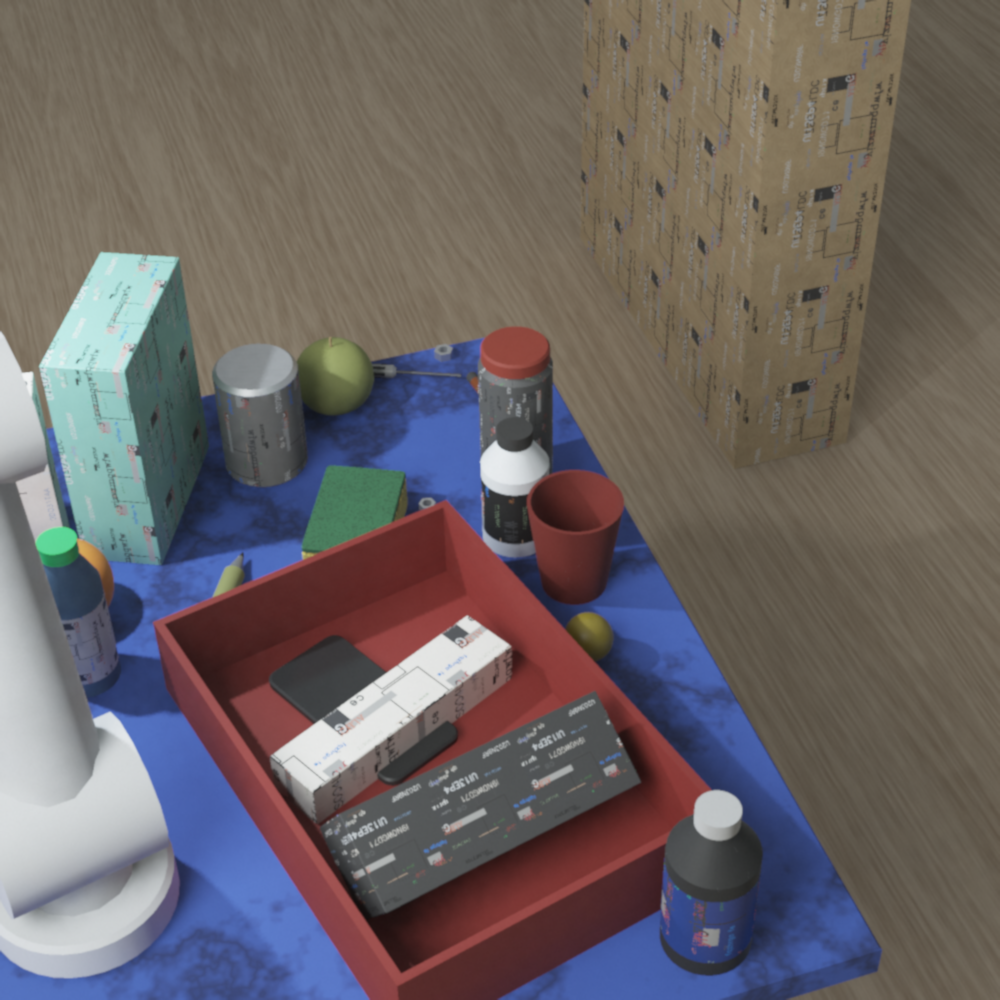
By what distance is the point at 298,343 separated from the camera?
3.05 meters

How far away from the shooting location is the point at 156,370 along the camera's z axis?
1.46m

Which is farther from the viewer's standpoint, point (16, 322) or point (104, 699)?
point (16, 322)

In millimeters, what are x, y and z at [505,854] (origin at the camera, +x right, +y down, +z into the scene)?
(4, 255, 1285)

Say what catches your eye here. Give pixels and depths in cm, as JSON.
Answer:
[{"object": "box", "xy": [390, 718], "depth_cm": 133.3}, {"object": "bottle", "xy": [710, 887], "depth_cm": 114.6}]

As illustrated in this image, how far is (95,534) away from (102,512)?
28 millimetres

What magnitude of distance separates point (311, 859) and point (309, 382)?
557 mm

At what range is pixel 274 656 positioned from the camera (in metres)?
1.44

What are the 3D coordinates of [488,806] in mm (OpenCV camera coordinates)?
(-8, 209, 1223)

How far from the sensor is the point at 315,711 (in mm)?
1379

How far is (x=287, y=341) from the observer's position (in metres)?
3.05

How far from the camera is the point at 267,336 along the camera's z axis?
3062 millimetres

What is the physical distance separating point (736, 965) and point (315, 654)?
420mm

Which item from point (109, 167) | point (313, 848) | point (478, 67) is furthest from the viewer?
point (478, 67)

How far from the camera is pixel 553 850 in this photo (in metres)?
1.29

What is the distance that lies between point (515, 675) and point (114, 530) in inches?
14.33

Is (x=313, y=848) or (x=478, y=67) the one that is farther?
(x=478, y=67)

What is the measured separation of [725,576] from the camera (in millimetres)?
2603
